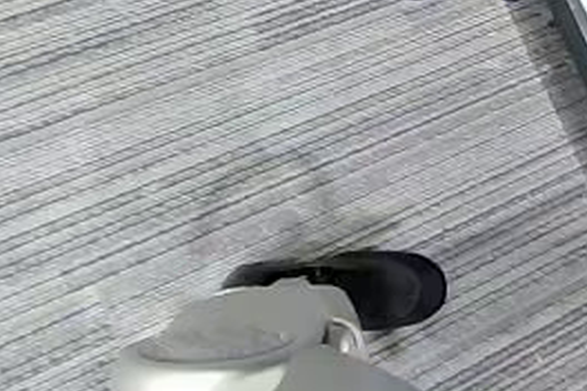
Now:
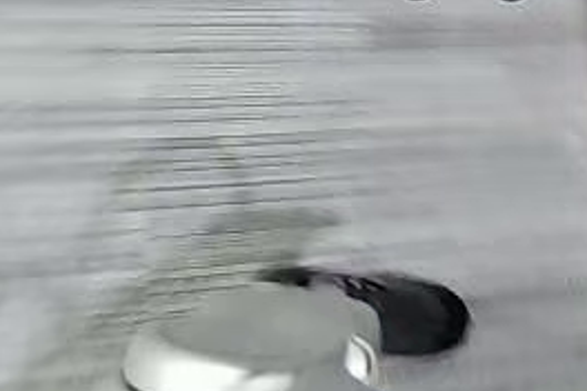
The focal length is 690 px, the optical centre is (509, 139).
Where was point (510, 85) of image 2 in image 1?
[432, 46]
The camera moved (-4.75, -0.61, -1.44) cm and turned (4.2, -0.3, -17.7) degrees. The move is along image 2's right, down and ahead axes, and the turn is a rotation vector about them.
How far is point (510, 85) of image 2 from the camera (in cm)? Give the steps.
Same point in image 1: (432, 46)
Lens distortion: small
With the camera's turn undone = (432, 46) rotated by (-4.2, 0.3, 17.7) degrees = (460, 78)
Disparity in x = 460 - 510 = -50 px
Pixels from centre = 460 - 509 = -49 px
Depth = (focal length * move right - pixels from centre * move ahead) / disparity = (690 * (-4.75) - (-49) * (-1.44)) / (-50) = (-3277.5 - 70.56) / (-50) = -3348.06 / (-50) = 67.0 cm
